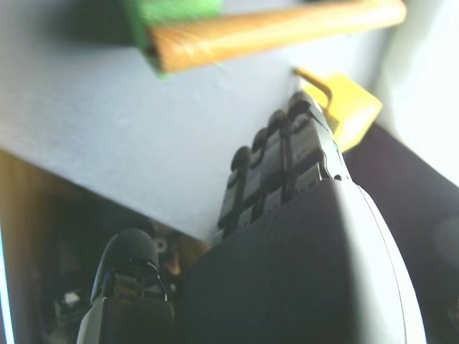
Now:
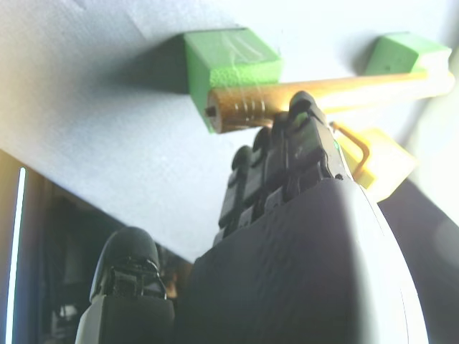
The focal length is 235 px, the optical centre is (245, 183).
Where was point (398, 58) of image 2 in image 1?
out of view
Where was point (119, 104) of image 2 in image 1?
[65, 63]
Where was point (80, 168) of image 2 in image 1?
[40, 138]
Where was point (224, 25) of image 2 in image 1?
out of view
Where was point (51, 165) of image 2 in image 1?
[9, 137]
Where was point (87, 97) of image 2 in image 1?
[29, 58]
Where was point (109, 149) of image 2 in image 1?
[65, 114]
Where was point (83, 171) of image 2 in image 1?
[44, 141]
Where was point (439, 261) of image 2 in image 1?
[413, 197]
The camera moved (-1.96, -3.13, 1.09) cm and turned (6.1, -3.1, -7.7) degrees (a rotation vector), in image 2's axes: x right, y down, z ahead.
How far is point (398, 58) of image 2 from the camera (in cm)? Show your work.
Match in image 1: out of view, so can't triangulate
Depth ≈ 27.4 cm
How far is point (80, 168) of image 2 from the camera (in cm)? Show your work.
Match in image 1: (40, 138)
Lens distortion: small
Corrected for the turn = (40, 138) rotated by (-6.1, 3.1, 7.7) degrees = (71, 140)
Parallax in y = 140 − 168 = -28 px
Pixels from centre = 140 − 183 = -43 px
Depth = (focal length × move down − pixels from centre × move ahead) / parallax = (235 × (-3.13) − (-43) × 1.09) / (-28) = (-735.55 − (-46.87)) / (-28) = -688.68 / (-28) = 24.6 cm
